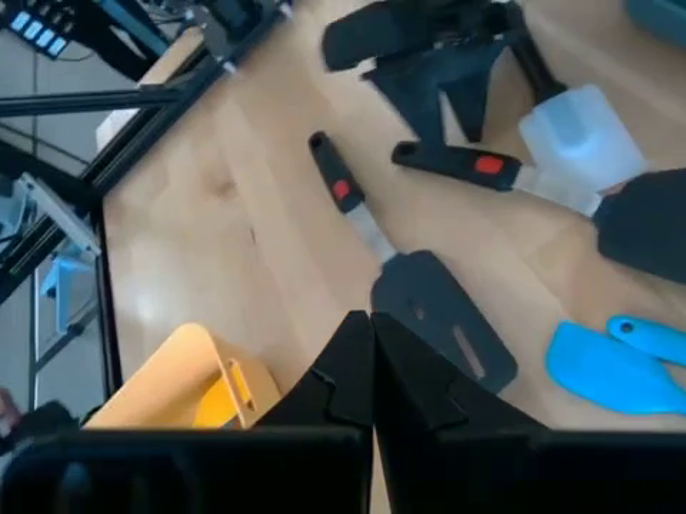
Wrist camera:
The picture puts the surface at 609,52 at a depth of 342 mm.
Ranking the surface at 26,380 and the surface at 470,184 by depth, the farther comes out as the surface at 26,380.
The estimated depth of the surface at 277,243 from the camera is 462 mm.
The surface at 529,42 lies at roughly 375 mm from the camera.
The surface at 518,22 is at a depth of 351 mm.
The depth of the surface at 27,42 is 1628 mm.
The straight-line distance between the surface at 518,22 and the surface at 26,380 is 2767 mm.
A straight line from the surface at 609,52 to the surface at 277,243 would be 317 mm long.
